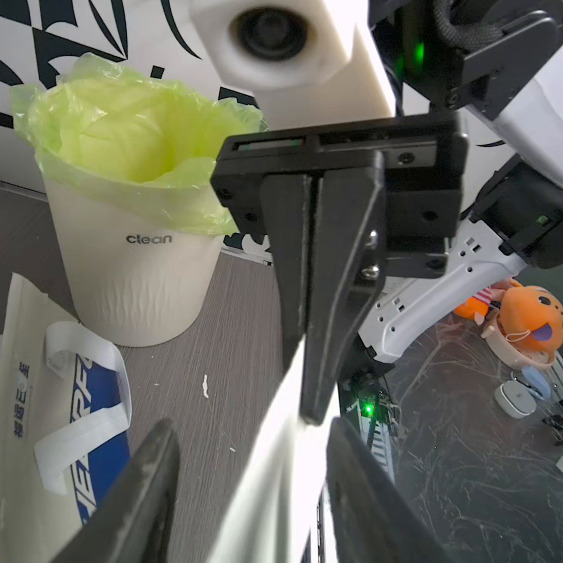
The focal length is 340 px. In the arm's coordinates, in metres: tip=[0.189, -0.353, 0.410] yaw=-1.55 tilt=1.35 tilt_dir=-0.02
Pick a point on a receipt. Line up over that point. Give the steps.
Receipt: at (275, 474)
Spot straight below the gripper: (246, 438)
Offset right in the image: about 0.010 m
Offset up in the image: about -0.006 m
Image right, in the arm's axes = (cos(yaw), sin(yaw)) = (cos(-1.55), sin(-1.55)) = (0.021, -1.000)
Image up, in the arm's axes = (-sin(yaw), cos(yaw)) = (1.000, 0.021)
Move = offset right * image right + offset up * image up = 0.010 * (0.021, -1.000) + (-0.006) * (1.000, 0.021) = (-0.006, -0.010) m
Target = tip + move = (0.189, -0.353) + (-0.006, -0.010) = (0.183, -0.363) m
Distance to move = sqrt((-0.006)^2 + (-0.010)^2) = 0.012 m
Lined up already (within 0.02 m)? 0.012 < 0.02, so yes
